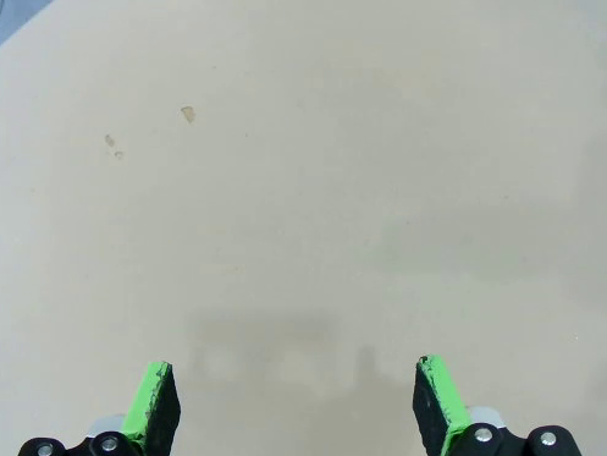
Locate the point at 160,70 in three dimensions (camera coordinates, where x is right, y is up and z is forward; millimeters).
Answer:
(-104, 116, 298)

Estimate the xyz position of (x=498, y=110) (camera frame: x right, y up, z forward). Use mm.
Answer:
(131, 80, 270)

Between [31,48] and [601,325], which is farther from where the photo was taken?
[31,48]

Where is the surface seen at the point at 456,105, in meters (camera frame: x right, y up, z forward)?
(0.101, 0.082, 0.274)

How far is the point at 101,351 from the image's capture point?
10.54 inches

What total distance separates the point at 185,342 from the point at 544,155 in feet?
0.870

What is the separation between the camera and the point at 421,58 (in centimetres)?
28.1

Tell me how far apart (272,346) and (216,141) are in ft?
0.450

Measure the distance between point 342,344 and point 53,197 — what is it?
0.756 ft

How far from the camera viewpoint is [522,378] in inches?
9.58

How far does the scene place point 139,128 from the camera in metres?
0.291

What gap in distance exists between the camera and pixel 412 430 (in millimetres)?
244

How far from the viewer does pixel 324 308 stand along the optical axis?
0.261 meters

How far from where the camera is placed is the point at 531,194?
0.260 meters

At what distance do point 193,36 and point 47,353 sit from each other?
0.834 feet

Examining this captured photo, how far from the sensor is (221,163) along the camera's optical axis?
0.282m

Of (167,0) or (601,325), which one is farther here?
(167,0)

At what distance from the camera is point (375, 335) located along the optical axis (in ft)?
0.840

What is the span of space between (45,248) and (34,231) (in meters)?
0.018

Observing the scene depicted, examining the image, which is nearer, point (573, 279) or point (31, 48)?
point (573, 279)

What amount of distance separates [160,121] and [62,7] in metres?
0.172
